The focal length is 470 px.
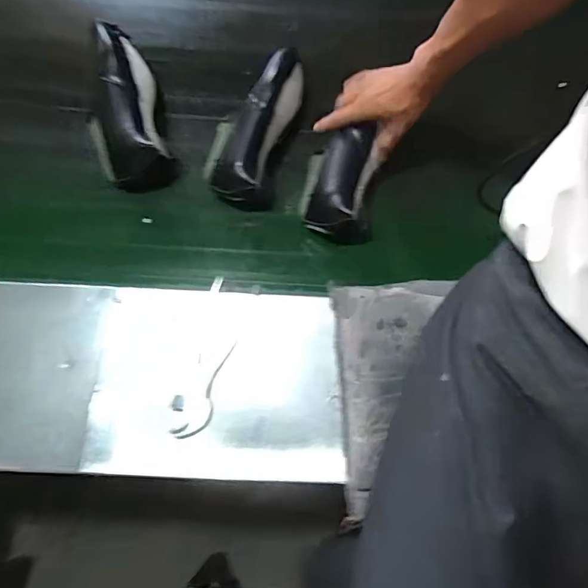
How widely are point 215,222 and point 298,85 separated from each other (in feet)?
0.815

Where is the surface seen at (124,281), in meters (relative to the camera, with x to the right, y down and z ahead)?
(-0.232, -0.023, 0.684)

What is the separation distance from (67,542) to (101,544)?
0.258 feet

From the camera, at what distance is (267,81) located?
2.200 feet

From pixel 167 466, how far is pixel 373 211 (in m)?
0.413

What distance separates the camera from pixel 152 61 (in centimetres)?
76.2

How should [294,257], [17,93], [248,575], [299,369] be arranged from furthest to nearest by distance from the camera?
[248,575] → [17,93] → [294,257] → [299,369]

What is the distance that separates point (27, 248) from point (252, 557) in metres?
0.855

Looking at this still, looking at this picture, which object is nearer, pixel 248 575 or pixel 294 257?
pixel 294 257

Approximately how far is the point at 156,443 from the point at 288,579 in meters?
0.710

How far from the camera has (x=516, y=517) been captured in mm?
389

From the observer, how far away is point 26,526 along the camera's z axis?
4.251 ft

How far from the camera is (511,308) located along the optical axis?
385mm

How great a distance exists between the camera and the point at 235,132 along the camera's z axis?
0.679 metres

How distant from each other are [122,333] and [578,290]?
1.721 ft

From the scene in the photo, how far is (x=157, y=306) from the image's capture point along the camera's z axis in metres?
0.637

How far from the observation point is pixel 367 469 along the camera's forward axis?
20.98 inches

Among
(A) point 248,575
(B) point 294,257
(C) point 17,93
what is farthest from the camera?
(A) point 248,575

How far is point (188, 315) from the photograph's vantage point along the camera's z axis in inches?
24.84

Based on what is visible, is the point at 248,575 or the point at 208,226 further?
the point at 248,575

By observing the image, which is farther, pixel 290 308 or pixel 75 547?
pixel 75 547

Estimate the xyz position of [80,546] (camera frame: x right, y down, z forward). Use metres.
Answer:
(-0.486, 0.573, 1.229)

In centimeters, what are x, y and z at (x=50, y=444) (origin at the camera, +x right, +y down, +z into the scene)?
(-27.9, 16.9, 60.5)
